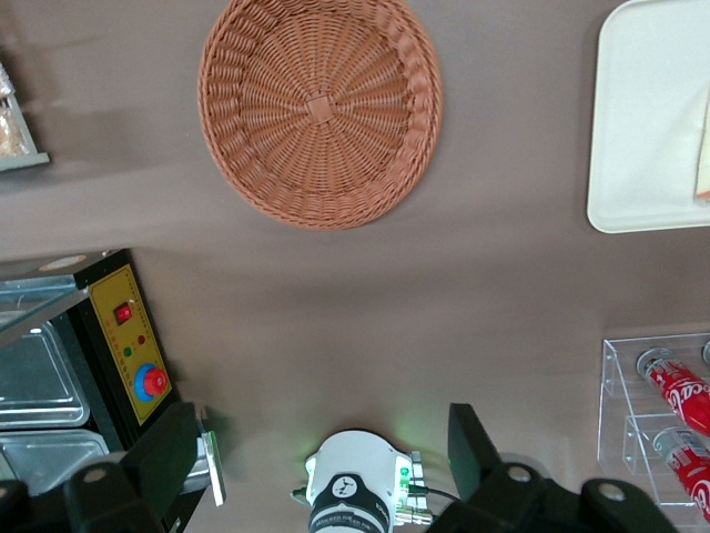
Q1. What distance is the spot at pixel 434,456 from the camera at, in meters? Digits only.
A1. 0.742

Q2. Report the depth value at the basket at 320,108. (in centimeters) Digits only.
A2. 54.8

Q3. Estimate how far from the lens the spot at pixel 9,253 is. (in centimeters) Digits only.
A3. 69.2

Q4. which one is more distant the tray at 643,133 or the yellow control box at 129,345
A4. yellow control box

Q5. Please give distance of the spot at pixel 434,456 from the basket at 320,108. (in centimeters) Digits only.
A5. 59.1

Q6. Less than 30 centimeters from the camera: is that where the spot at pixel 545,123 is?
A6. no

